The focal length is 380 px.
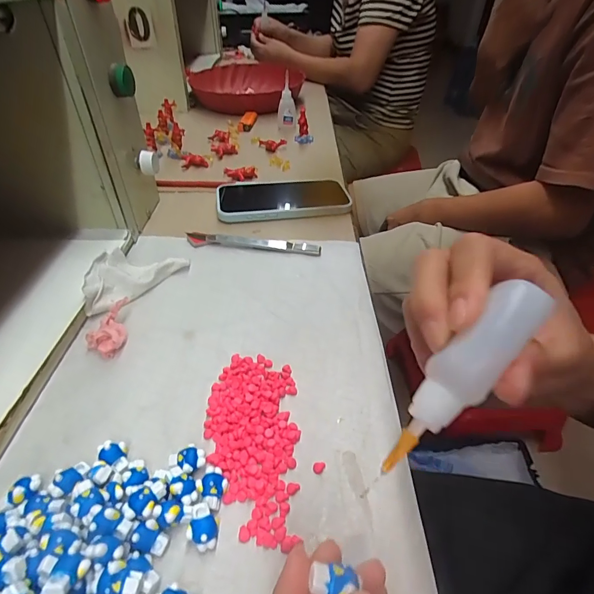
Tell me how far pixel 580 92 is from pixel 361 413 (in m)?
0.469

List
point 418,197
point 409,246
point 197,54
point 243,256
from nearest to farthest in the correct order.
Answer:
point 243,256
point 409,246
point 418,197
point 197,54

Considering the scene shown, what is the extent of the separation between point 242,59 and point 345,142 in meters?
0.490

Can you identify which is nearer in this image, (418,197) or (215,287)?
(215,287)

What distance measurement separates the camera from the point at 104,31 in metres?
0.342

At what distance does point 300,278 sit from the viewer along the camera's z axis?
14.88 inches

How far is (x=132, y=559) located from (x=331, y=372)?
6.34 inches

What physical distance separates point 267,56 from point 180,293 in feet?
2.831

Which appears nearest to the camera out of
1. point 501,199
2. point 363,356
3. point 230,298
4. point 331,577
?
point 331,577

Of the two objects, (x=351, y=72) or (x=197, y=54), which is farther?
(x=197, y=54)

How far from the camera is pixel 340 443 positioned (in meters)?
0.247

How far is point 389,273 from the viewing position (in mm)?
666

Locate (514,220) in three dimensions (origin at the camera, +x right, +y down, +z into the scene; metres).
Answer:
(0.322, -0.113, 0.569)

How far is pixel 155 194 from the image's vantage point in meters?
0.492

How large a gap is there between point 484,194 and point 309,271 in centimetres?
38.8

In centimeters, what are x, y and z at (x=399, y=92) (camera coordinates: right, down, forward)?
(27.7, -55.3, 104.2)

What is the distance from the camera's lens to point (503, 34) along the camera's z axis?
59.9 centimetres

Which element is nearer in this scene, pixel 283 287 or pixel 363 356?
pixel 363 356

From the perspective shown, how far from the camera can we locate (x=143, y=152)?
42.0 centimetres

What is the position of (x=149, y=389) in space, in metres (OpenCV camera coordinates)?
(-0.107, 0.067, 0.279)

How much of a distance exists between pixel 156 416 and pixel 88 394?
54mm

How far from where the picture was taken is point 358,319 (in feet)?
1.081

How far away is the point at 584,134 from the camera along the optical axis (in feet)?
1.498
